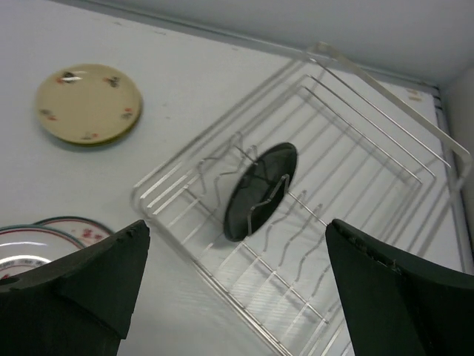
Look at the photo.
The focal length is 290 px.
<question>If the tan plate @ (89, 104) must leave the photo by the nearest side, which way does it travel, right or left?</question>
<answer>left</answer>
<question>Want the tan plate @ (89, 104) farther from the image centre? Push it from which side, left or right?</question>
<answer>right</answer>
